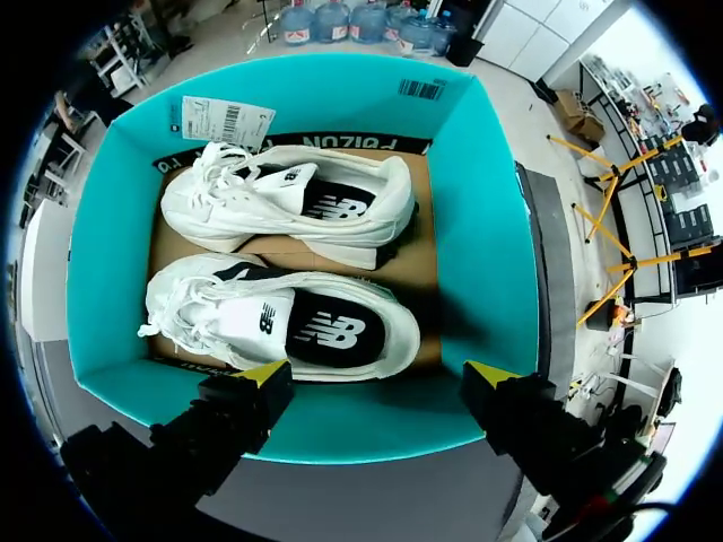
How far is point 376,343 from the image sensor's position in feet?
0.661

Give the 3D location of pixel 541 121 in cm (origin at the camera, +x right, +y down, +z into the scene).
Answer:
(148.7, -142.6, 141.7)

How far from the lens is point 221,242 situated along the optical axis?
211 mm

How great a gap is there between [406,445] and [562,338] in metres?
0.350

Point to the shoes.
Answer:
(294, 321)

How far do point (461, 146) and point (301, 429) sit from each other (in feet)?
0.869

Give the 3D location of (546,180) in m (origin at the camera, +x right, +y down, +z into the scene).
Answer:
(0.318, -0.185, 0.339)

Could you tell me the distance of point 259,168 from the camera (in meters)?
0.181

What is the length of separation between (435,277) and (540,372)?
24.2cm

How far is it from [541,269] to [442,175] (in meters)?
0.219

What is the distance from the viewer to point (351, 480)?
0.232m

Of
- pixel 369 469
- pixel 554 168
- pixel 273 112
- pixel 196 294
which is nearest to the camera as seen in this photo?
pixel 196 294

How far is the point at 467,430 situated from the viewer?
0.378ft

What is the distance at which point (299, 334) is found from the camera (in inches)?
7.57

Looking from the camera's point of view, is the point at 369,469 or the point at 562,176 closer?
the point at 369,469

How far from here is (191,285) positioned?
0.493 feet

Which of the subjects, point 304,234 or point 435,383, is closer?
point 304,234

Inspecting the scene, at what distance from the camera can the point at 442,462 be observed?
25.2 centimetres
